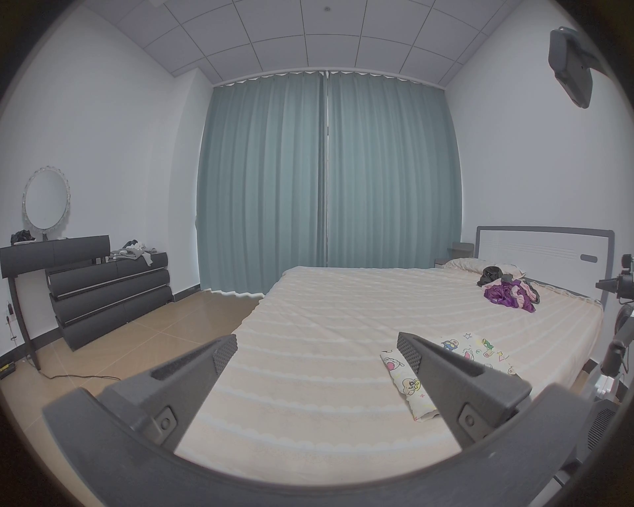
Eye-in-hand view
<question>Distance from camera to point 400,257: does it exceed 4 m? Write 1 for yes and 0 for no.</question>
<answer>0</answer>
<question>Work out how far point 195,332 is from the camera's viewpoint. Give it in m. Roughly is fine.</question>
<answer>1.1</answer>
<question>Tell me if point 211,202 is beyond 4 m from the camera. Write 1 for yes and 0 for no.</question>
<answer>0</answer>
